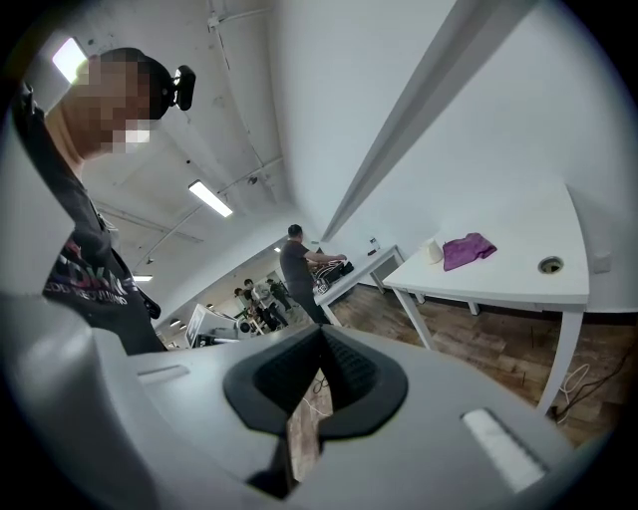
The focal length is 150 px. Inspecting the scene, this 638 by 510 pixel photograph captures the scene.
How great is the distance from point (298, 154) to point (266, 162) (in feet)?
3.125

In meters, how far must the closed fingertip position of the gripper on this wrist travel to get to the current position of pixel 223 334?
0.167

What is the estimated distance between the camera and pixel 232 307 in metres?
4.132

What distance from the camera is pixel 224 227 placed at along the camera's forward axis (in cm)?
364.5

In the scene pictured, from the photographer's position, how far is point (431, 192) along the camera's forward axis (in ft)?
2.632

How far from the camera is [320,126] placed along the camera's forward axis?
3.629 feet

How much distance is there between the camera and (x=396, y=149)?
0.836m

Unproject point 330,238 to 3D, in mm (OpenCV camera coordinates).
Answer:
(185, -288, 3399)

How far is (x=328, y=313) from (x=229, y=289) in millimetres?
4184

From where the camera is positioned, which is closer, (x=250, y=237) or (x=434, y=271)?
(x=434, y=271)

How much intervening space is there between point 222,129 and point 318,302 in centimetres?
251.7

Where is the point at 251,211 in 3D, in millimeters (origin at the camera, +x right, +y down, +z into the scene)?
(-1926, -1079, 3801)

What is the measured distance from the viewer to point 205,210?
2.759 m

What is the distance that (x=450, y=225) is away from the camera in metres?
0.792

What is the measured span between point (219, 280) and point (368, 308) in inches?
147.09

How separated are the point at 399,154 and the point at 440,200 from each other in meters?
0.405

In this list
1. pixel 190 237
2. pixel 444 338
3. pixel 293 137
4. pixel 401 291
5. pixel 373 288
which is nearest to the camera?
pixel 401 291

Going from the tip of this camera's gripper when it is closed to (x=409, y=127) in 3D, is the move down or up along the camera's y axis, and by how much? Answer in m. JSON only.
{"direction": "up", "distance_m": 0.773}

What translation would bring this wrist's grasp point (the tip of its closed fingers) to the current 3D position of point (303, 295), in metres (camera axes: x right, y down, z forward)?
(-0.205, 0.445, 1.536)

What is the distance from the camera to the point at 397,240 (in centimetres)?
139.8

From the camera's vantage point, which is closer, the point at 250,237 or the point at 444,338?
the point at 444,338

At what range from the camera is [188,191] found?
2.068 metres

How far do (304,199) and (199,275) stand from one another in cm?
344.9

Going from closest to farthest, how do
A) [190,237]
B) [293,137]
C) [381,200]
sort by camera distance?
[381,200], [293,137], [190,237]

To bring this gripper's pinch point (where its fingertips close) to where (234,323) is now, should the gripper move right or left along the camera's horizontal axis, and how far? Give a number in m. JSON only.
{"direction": "left", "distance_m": 0.133}

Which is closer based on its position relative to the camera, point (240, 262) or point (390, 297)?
point (390, 297)

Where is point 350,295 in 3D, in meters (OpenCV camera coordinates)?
(0.614, 0.970, 3.184)
